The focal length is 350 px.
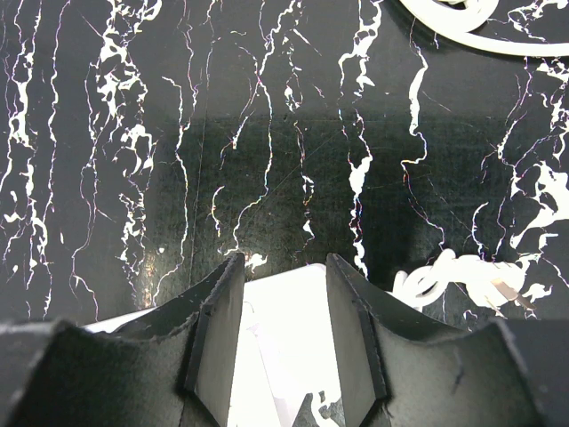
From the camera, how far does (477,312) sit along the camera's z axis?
229mm

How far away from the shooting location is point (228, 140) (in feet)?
0.91

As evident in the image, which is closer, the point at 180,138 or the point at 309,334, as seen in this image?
the point at 309,334

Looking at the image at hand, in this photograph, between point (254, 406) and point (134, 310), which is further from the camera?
point (134, 310)

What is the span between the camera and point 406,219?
0.24 metres

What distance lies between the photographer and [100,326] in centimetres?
27.4

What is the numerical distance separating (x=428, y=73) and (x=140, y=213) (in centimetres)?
24.9

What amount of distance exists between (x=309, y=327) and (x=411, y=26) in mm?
230

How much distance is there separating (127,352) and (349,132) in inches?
9.25

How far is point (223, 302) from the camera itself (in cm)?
10.4

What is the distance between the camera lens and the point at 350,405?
0.316ft

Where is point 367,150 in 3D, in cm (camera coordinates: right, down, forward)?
(5.7, -4.8, 25.1)

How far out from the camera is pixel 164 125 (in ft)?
0.95

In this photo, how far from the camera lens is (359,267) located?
0.25m

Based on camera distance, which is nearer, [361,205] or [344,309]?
[344,309]

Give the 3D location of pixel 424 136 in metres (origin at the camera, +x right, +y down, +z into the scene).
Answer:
(0.095, -0.056, 0.243)

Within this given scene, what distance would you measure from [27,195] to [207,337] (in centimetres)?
33.1
